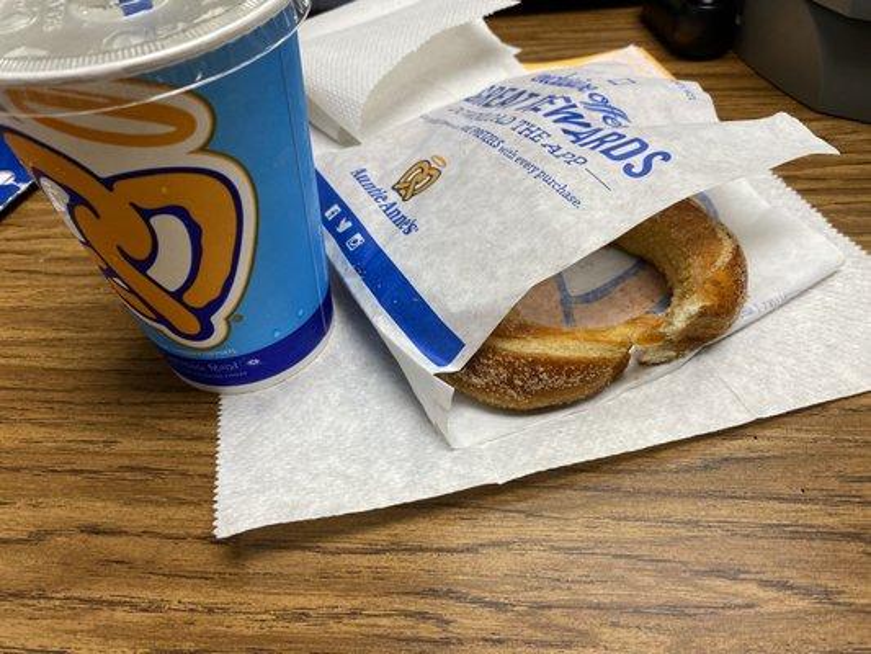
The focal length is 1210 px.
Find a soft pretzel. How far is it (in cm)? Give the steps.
Position in the image: (608, 350)
Opposite edges: (477, 399), (739, 252)
Apparent span = √((739 - 477)² + (399 - 252)²) = 300 px
Physical span ≈ 11.8 cm
Depth = focal length · physical span / apparent span = 1210 · 11.8 / 300 = 47.6 cm
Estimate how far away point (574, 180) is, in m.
0.484
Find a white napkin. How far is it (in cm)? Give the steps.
Position in the image: (410, 460)
Opposite edges: (219, 470), (866, 332)
Apparent span = √((866 - 219)² + (470 - 332)²) = 662 px
Physical span ≈ 25.9 cm
Depth = focal length · physical span / apparent span = 1210 · 25.9 / 662 = 47.3 cm
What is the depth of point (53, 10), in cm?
42.3
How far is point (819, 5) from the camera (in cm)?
59.5
